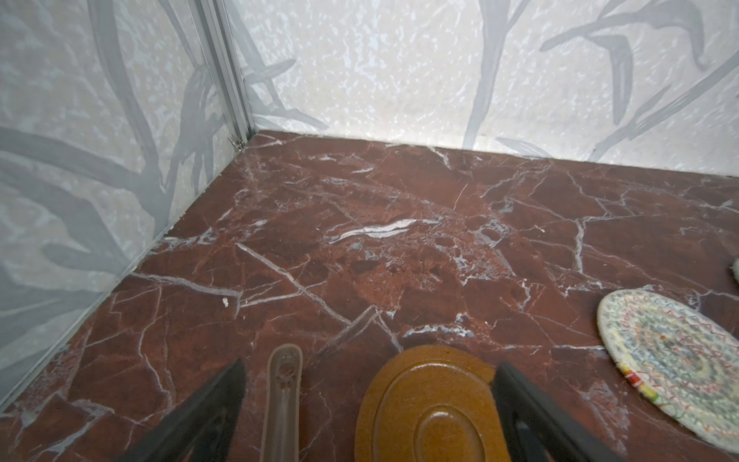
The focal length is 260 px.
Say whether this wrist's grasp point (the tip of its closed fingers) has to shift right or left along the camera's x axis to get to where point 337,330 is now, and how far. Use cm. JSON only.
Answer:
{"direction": "left", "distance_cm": 2.4}

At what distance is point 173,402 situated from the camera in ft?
0.551

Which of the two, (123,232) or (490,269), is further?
(123,232)

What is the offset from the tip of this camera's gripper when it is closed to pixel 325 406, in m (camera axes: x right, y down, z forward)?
(-0.027, 0.057, 0.076)

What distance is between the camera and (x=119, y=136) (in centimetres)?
27.5

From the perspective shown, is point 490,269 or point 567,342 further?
point 490,269

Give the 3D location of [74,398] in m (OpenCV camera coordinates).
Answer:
(-0.190, 0.102, 0.167)

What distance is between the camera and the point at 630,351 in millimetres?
193

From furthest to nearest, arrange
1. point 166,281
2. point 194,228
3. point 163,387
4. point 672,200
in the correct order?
point 672,200 > point 194,228 > point 166,281 > point 163,387

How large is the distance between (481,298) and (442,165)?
0.204 metres

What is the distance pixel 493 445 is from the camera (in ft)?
0.497

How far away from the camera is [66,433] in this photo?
0.155m

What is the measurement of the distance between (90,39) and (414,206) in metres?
0.350

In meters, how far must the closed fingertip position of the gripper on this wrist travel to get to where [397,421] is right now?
0.089

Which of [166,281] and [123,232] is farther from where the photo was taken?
[123,232]

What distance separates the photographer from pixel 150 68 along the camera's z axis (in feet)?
0.980

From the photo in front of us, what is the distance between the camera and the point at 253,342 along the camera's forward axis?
19.5cm

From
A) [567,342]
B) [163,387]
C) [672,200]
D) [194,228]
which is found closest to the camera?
[163,387]

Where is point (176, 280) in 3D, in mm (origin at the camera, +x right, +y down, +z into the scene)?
(-170, 42, 230)

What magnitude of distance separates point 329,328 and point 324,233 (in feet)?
0.328

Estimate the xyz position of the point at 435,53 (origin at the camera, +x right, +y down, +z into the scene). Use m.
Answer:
(0.095, -0.235, 0.368)

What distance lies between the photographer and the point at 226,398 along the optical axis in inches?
3.29

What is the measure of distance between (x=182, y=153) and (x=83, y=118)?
11.4 cm

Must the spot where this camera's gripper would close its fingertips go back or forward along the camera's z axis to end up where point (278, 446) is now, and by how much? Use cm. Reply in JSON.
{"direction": "forward", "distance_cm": 4.4}

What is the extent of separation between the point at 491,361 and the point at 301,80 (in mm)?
430

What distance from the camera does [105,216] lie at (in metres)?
0.269

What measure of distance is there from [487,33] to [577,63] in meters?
0.131
